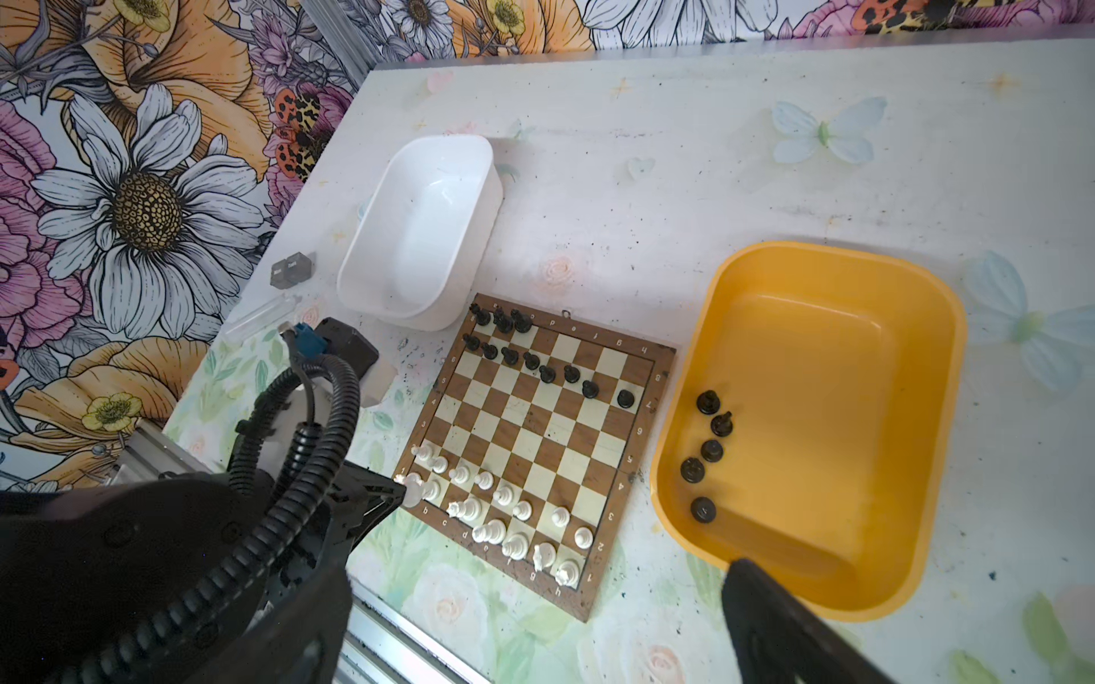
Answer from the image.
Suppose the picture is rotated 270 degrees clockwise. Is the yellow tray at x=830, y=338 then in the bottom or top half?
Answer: Top
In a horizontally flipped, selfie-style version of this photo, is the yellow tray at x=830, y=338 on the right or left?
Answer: Left
